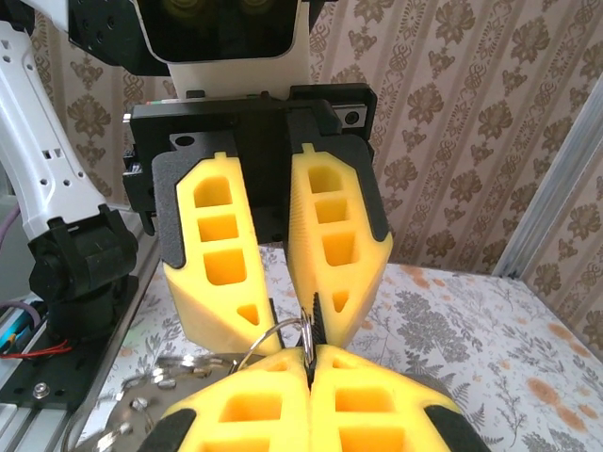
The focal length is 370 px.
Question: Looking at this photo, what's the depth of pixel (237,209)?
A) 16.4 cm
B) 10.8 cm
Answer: B

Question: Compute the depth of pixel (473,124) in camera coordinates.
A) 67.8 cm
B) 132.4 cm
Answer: A

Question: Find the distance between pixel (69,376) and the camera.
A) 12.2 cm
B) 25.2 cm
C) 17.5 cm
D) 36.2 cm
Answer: D

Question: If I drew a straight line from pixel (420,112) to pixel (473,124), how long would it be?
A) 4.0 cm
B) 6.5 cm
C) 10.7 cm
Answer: C

